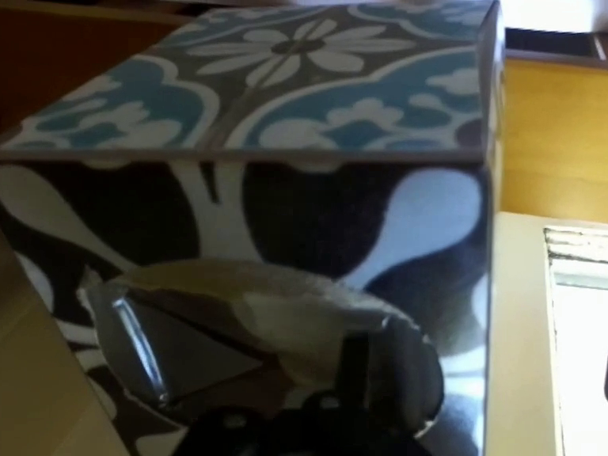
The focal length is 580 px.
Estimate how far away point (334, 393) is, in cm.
12.3
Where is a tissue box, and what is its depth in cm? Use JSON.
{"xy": [281, 143], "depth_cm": 11.0}
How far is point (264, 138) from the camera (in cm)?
11.2
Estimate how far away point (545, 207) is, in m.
0.247
